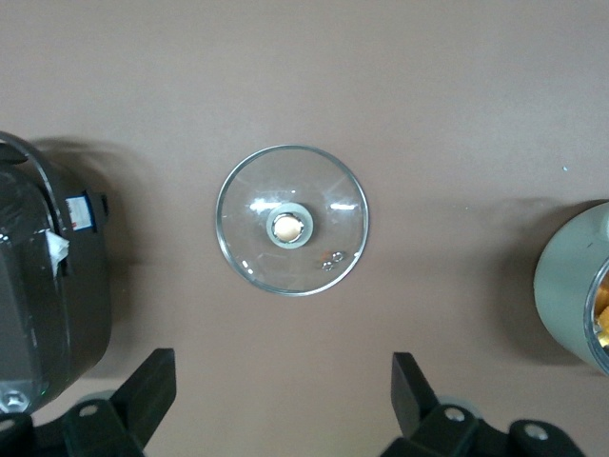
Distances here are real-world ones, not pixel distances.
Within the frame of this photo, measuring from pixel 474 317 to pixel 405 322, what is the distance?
0.11 m

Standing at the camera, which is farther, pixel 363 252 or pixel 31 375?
pixel 363 252

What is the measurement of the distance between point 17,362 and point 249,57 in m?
0.51

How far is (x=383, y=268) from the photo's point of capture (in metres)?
0.59

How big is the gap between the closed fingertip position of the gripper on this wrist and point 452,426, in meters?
0.08

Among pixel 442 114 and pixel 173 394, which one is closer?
pixel 173 394

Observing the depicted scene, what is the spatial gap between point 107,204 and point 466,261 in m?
0.58

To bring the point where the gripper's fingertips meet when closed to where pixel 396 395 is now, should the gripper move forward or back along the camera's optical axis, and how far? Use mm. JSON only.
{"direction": "back", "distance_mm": 21}

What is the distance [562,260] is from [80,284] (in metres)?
0.66

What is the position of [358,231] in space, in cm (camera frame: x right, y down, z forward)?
(7.9, -0.1, 57.8)

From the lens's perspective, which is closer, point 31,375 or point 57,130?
point 31,375

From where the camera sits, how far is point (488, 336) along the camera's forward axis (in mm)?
594

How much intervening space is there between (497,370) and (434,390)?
0.351ft

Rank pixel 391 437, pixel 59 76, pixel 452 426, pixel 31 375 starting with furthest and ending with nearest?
pixel 391 437 > pixel 59 76 > pixel 31 375 > pixel 452 426

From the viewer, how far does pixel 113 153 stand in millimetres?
587

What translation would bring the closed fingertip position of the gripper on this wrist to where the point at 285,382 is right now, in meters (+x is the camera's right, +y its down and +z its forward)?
(-0.027, 0.195, 0.470)

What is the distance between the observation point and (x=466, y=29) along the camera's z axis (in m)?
0.52

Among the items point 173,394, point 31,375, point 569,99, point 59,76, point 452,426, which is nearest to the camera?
point 452,426

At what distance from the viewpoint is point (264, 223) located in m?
0.59

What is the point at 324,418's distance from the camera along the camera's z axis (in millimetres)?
640

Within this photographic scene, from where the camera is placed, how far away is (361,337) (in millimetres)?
610

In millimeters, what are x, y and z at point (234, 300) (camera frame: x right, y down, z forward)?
(-122, 113, 616)

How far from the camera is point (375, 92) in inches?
21.45

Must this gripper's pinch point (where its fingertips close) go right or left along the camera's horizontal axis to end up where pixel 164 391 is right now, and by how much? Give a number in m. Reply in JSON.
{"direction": "left", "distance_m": 0.045}

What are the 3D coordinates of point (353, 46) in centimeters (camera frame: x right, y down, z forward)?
(6.7, -27.2, 53.6)

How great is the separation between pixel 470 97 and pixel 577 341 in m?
0.36

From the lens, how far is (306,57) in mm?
543
